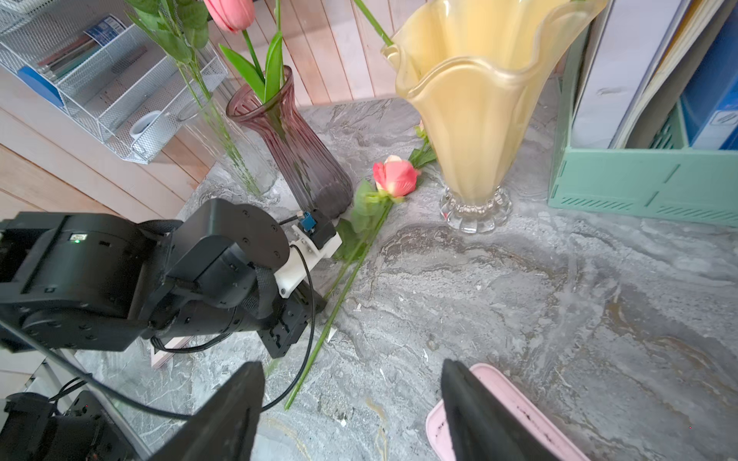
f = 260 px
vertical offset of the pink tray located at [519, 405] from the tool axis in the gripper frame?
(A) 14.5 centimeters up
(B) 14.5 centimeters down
B
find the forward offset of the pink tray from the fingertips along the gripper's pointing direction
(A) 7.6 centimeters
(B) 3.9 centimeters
A
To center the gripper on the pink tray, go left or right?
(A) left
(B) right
B
